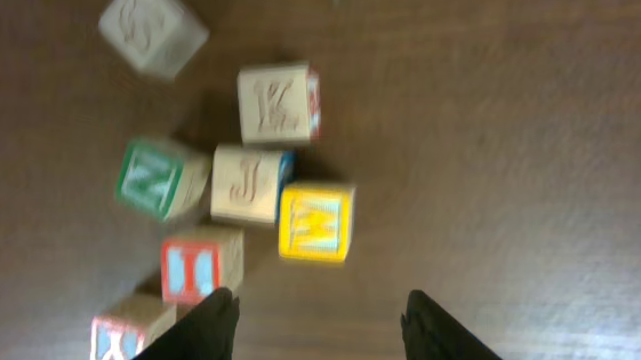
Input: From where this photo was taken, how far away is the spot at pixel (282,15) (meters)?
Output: 0.187
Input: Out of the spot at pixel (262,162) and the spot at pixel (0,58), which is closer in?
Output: spot at pixel (262,162)
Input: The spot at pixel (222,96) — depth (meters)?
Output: 0.196
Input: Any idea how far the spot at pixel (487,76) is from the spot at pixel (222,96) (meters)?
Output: 0.134
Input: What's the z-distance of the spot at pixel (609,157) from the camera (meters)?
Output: 0.171
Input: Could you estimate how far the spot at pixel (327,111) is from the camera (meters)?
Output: 0.189
